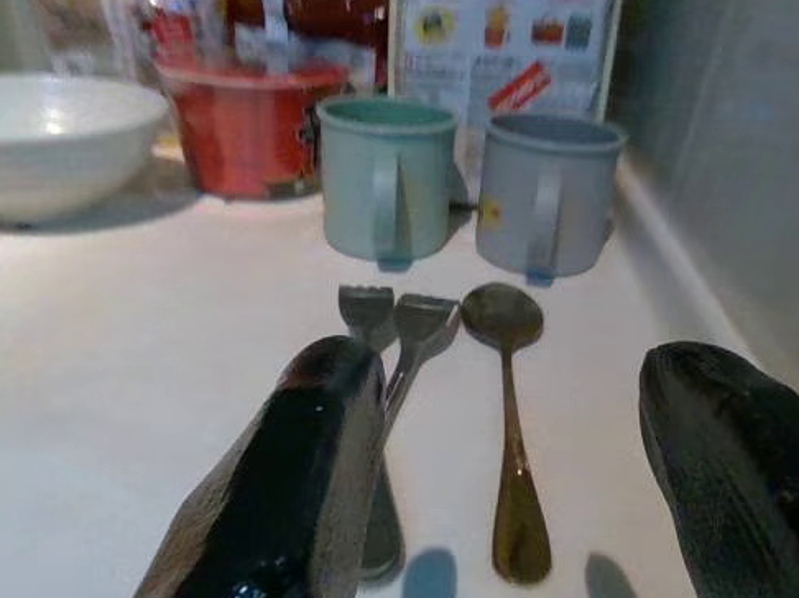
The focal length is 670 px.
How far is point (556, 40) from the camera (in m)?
0.414
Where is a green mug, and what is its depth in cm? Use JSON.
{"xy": [387, 166], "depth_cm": 33.6}
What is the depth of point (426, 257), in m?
0.397
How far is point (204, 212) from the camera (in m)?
0.429
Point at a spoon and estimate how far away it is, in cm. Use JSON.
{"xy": [500, 314], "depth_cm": 33.4}
